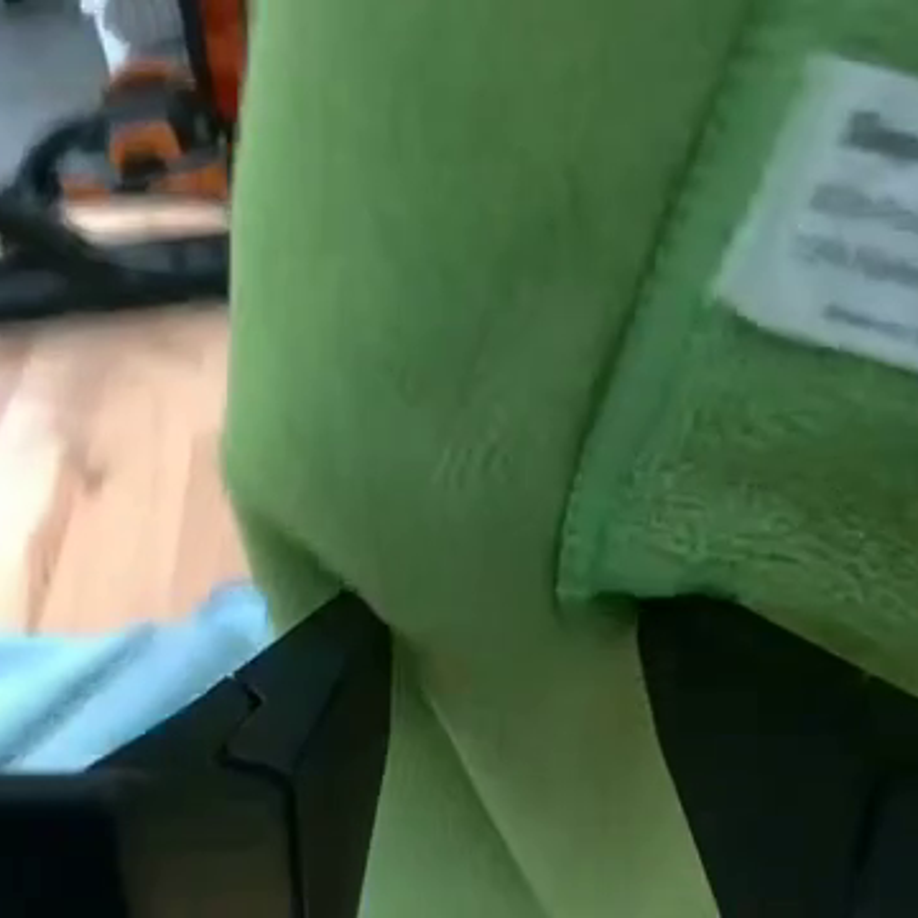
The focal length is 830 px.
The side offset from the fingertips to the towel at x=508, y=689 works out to 0.2 centimetres left.
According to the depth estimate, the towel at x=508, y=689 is 9.7 centimetres from the camera.
